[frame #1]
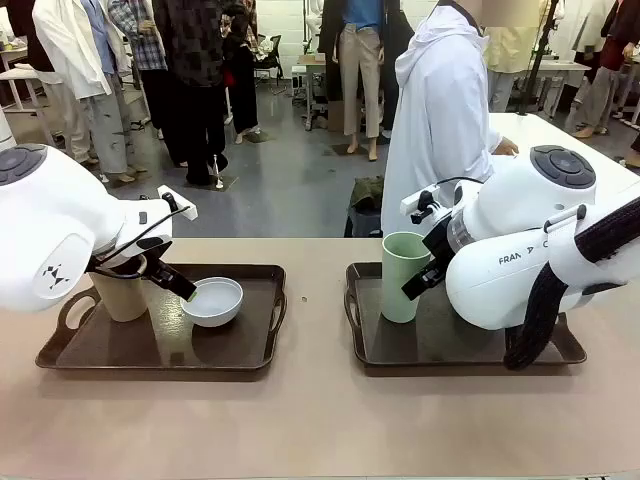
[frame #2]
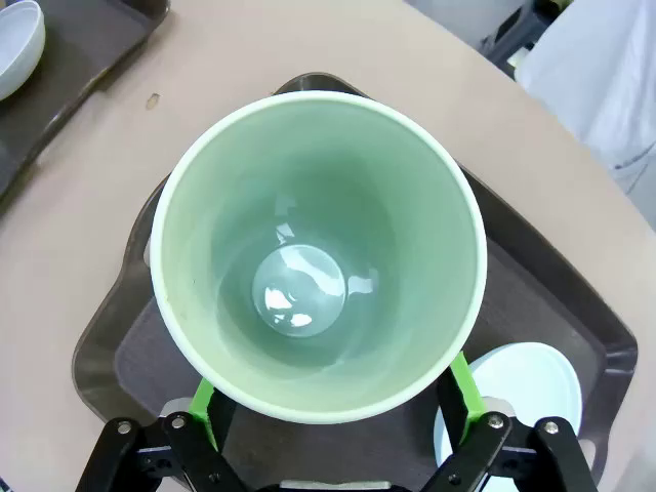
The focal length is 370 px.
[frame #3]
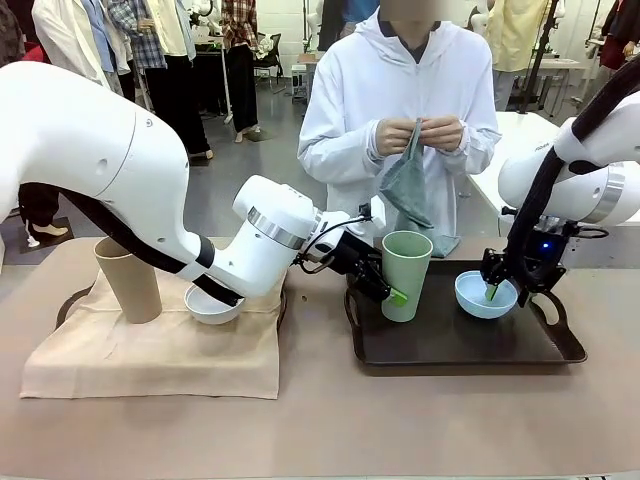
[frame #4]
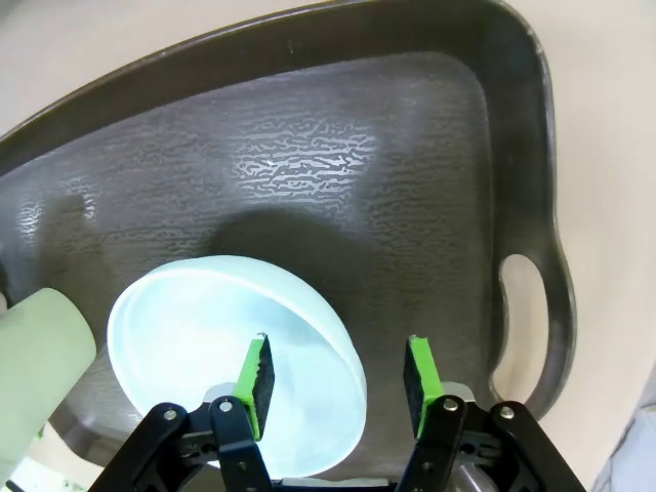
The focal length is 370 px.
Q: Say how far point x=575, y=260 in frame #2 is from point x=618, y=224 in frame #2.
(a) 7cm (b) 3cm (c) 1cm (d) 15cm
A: (a) 7cm
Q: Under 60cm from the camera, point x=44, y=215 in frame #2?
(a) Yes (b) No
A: (a) Yes
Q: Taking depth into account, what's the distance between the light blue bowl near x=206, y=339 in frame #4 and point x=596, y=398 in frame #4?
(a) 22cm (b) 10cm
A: (a) 22cm
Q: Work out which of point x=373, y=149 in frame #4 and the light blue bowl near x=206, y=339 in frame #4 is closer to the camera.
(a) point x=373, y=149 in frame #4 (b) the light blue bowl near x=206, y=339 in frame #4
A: (a) point x=373, y=149 in frame #4
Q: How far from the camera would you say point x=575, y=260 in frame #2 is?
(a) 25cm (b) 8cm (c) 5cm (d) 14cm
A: (a) 25cm
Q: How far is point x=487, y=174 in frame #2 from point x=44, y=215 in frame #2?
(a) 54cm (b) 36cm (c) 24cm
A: (b) 36cm
